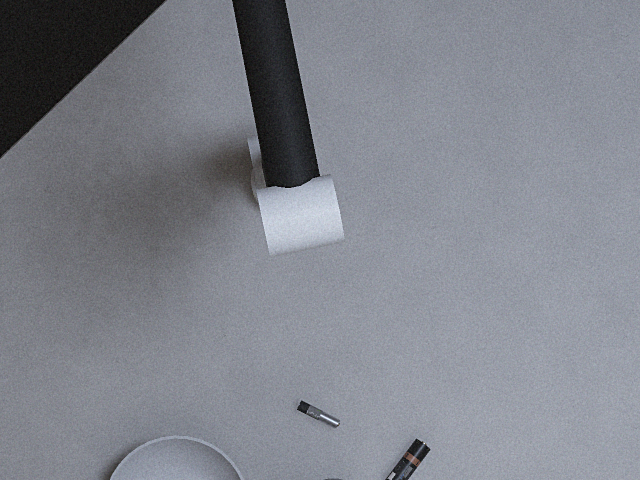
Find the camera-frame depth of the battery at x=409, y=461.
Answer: 1.70m
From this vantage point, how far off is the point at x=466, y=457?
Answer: 1.72m
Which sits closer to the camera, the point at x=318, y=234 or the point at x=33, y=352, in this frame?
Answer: The point at x=318, y=234
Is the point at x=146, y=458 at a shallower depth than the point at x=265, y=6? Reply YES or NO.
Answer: NO
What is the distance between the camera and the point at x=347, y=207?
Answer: 1.76m
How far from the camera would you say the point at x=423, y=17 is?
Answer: 1.79m
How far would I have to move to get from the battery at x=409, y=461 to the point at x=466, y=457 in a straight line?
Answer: 0.06m
